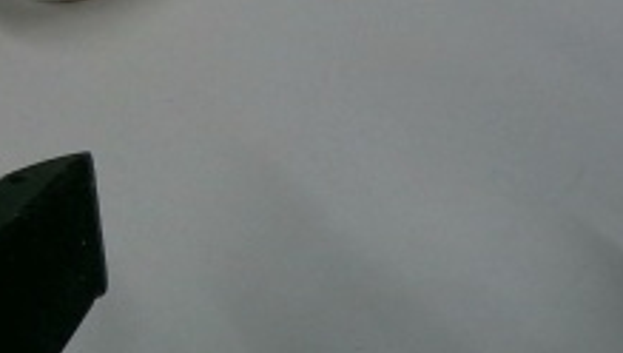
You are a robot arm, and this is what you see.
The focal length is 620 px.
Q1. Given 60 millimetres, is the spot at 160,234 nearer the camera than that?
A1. nope

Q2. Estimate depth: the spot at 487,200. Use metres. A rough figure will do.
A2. Its depth is about 0.12 metres.

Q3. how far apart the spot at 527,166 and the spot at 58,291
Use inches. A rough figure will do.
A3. Looks like 4 inches.

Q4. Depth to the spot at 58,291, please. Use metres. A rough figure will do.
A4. The camera is 0.08 metres from the spot at 58,291.

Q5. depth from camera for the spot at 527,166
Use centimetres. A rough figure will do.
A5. Close to 12 centimetres.

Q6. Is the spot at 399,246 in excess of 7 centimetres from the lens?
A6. yep

